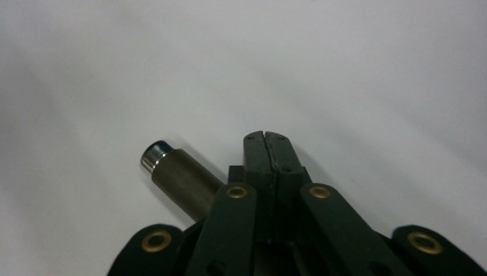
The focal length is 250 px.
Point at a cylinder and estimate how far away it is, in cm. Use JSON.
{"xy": [180, 177], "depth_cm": 8.7}
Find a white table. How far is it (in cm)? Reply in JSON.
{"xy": [372, 86], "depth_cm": 12.1}
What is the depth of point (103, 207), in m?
0.12
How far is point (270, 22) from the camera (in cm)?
14.7
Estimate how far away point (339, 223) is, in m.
0.06
